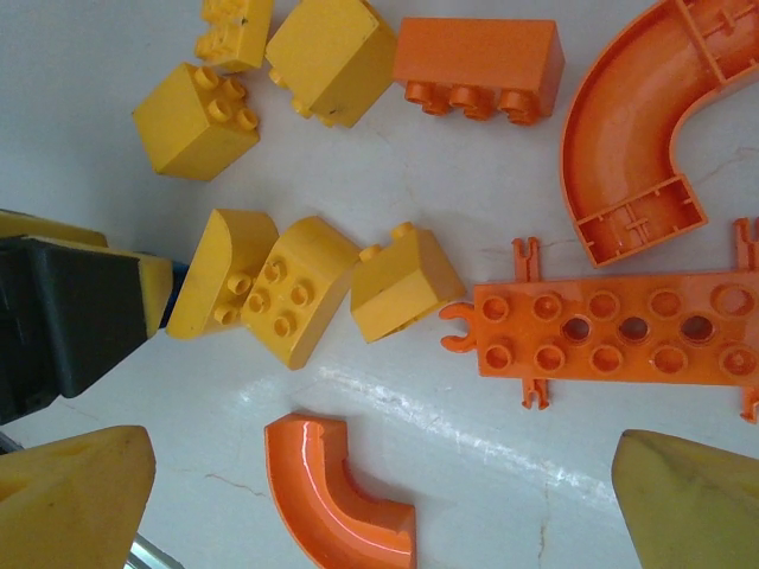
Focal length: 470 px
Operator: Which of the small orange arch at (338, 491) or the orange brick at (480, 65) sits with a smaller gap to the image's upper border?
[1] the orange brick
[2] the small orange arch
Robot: 1
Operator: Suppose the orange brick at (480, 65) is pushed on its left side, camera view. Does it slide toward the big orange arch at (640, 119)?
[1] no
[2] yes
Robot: 2
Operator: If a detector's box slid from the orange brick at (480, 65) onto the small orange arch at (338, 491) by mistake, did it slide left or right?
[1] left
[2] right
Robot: 1
